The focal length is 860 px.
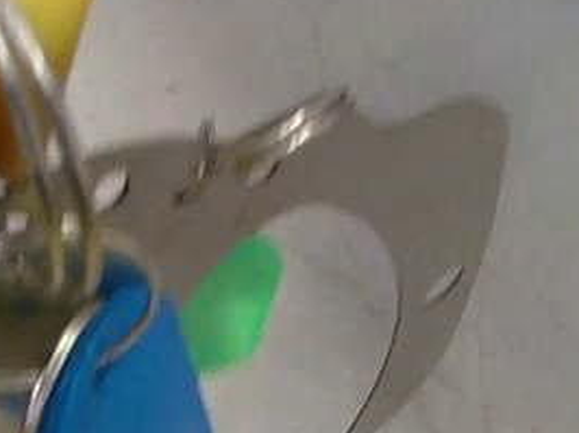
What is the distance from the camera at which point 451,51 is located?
0.318 m

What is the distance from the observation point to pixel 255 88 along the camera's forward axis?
0.305 meters

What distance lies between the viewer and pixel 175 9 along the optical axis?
1.074 ft

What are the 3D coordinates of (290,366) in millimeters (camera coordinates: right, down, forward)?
(0, 43, 244)

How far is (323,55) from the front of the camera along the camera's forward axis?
0.315 metres

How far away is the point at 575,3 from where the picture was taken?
0.334m

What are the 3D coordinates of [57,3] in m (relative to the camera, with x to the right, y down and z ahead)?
(-0.014, -0.013, 0.049)

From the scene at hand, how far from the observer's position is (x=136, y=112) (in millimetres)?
297

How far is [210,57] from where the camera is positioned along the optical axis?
31.3 centimetres

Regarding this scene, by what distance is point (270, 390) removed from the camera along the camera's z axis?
24.0cm

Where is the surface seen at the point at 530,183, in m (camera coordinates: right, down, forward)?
(0.074, -0.010, 0.286)

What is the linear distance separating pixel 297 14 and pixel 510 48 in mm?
76

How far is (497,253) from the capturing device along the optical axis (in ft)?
0.885
